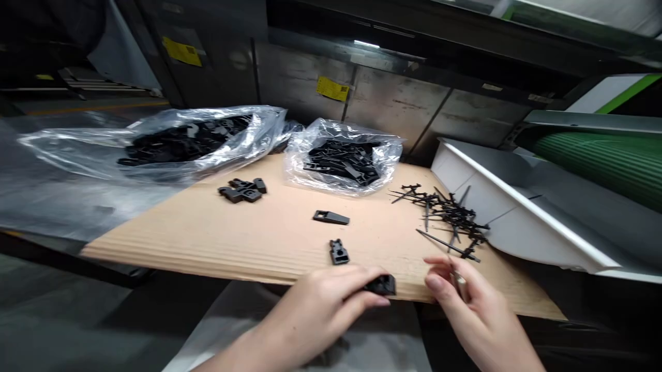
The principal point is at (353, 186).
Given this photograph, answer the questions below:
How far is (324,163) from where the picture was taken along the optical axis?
1.066ft

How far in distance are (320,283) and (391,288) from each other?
2.84 inches

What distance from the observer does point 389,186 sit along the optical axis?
0.38m

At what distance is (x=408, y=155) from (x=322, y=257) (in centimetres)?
53.8

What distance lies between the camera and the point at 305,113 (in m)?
0.55

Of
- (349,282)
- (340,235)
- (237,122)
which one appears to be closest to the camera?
(349,282)

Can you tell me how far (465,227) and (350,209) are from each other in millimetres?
217

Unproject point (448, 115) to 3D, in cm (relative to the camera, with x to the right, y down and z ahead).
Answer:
(28.1, -27.8, 48.7)

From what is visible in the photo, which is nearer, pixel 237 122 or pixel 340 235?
pixel 340 235

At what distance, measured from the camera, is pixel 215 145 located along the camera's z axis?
0.919 ft

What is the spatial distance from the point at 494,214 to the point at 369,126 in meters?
0.54

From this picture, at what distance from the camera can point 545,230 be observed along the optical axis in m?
0.21

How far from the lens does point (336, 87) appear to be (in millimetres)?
433

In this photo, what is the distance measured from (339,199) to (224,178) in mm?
201

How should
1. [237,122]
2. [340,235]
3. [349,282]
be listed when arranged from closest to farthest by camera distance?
1. [349,282]
2. [340,235]
3. [237,122]

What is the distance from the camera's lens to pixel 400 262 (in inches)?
8.72

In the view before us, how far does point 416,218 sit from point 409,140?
400mm

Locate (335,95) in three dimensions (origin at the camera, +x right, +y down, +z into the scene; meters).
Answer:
(-0.051, -0.332, 0.457)

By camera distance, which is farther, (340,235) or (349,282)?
(340,235)

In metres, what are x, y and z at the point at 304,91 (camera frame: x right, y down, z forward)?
(-0.141, -0.360, 0.472)

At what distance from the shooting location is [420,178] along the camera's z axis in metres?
0.45

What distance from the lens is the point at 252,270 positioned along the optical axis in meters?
0.18
